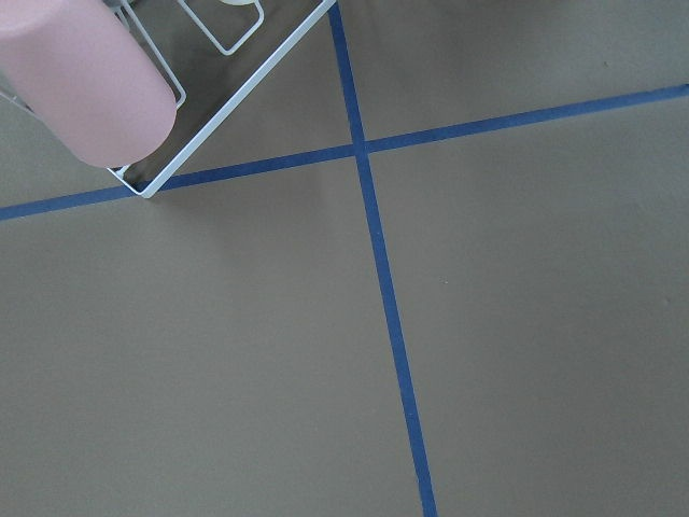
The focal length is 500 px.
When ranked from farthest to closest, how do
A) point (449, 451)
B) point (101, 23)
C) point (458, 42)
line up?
1. point (458, 42)
2. point (449, 451)
3. point (101, 23)

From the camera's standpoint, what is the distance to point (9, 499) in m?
0.37

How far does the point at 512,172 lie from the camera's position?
393 millimetres

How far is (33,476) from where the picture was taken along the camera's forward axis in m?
0.37

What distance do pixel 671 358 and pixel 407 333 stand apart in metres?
0.20

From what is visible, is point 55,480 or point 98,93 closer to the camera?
point 98,93

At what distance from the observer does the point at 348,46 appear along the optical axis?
15.94 inches

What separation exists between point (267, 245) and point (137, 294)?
107 millimetres

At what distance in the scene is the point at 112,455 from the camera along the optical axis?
37.5 cm

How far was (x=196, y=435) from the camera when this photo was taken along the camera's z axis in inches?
14.81

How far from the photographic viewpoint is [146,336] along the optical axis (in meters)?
0.38

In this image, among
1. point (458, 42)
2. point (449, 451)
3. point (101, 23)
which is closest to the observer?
point (101, 23)

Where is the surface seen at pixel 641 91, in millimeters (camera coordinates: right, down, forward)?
(236, -136, 398)

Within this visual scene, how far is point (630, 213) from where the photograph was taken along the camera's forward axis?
15.30 inches

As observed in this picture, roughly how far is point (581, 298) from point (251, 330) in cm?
25.4

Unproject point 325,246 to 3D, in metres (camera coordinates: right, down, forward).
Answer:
(-0.015, -0.012, 0.389)

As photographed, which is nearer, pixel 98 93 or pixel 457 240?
pixel 98 93

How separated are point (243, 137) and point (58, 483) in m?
0.30

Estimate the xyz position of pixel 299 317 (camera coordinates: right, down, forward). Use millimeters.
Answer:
(-35, 43, 384)

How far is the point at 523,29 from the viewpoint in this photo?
1.327 feet

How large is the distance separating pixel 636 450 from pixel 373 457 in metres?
0.20

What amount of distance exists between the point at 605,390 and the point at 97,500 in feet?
1.28
